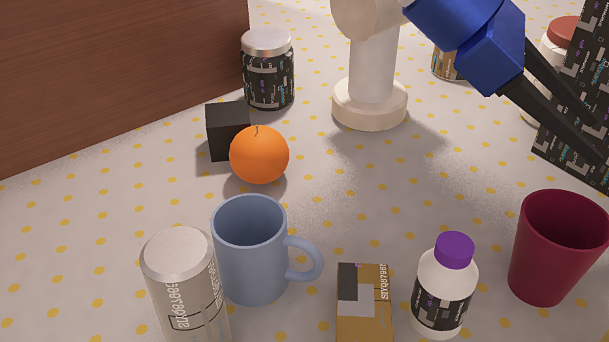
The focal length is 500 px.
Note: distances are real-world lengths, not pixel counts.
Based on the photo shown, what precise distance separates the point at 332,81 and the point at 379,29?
0.206m

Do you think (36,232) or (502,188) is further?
(502,188)

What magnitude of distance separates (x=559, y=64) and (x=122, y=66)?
0.546 meters

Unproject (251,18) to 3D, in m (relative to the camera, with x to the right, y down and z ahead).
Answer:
(-0.102, -0.294, 0.968)

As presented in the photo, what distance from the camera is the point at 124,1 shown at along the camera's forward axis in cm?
59.7

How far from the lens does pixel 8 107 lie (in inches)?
22.81

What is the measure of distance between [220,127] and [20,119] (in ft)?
0.773

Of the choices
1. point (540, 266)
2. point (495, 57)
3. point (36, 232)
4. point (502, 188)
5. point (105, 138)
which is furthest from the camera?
point (105, 138)

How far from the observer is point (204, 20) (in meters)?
0.676

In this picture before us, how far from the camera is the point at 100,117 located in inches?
25.88

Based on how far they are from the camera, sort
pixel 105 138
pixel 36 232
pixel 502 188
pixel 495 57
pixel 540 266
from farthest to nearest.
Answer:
pixel 105 138, pixel 502 188, pixel 36 232, pixel 540 266, pixel 495 57

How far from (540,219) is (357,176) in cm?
21.6

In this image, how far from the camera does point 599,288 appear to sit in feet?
1.608

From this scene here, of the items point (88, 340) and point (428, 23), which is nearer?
point (428, 23)

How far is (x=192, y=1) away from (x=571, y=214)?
1.660ft

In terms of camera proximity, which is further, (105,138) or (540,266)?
(105,138)

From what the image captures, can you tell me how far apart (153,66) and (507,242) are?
0.486 m

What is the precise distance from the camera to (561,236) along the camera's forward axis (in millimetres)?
480

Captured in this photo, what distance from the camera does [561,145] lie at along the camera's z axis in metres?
0.610

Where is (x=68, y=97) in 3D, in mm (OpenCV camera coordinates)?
(-290, -90, 616)

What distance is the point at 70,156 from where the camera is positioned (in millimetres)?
654

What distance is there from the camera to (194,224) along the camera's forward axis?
0.560m

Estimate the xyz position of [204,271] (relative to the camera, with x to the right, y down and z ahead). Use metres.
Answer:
(-0.070, 0.071, 0.353)
